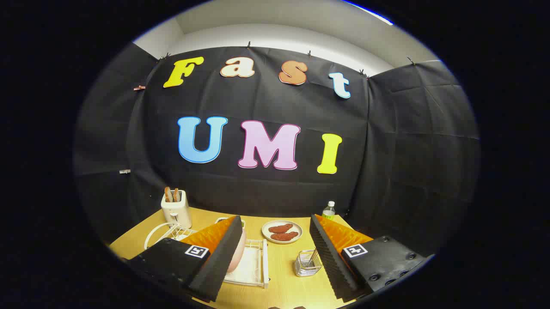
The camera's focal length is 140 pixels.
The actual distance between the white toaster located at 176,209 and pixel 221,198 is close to 335mm.
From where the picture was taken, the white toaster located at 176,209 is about 439mm away.
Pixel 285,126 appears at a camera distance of 815mm.
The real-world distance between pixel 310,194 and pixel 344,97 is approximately 858mm.
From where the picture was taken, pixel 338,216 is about 763mm away.
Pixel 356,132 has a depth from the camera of 937mm.
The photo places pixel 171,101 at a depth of 625mm.
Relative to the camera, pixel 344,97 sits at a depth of 884mm.
